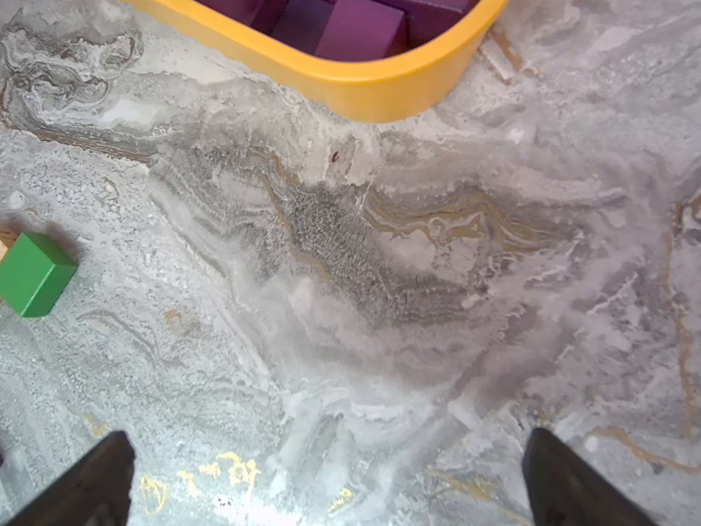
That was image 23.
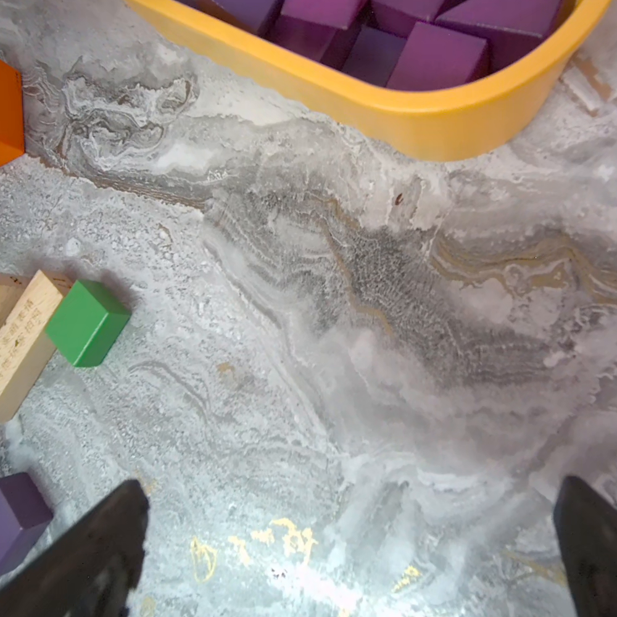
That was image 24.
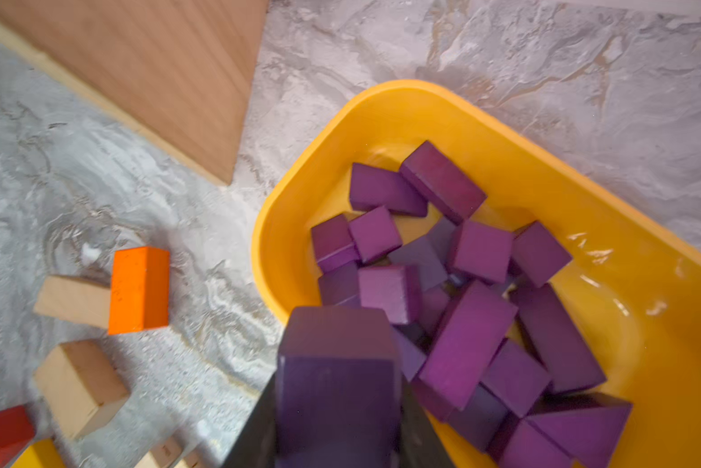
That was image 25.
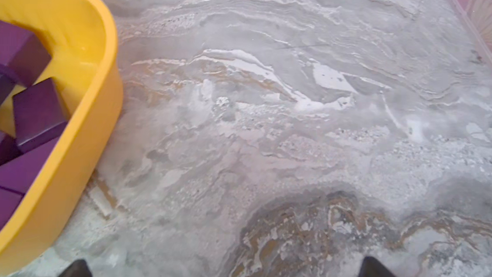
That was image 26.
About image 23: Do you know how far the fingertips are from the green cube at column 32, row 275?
Approximately 18.0 centimeters
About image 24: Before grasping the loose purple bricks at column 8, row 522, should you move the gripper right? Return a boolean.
False
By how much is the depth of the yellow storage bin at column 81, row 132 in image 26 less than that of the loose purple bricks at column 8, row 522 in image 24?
5.1 centimeters
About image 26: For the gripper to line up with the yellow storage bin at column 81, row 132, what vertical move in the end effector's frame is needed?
1.3 centimeters up
